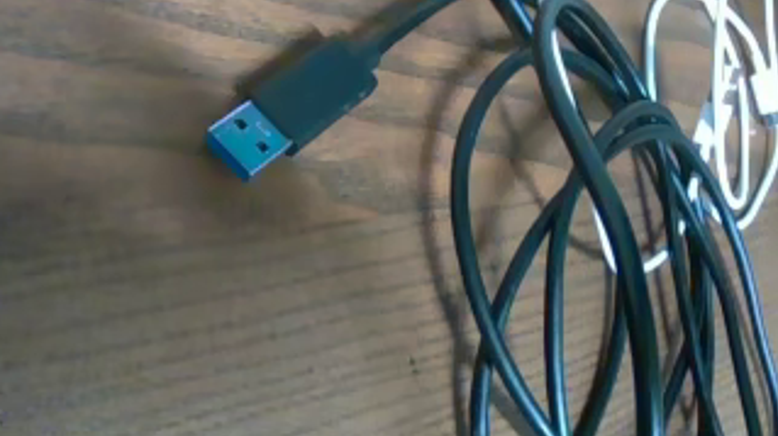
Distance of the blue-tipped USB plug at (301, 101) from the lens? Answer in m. 0.168 m
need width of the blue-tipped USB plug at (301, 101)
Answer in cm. 1.5 cm
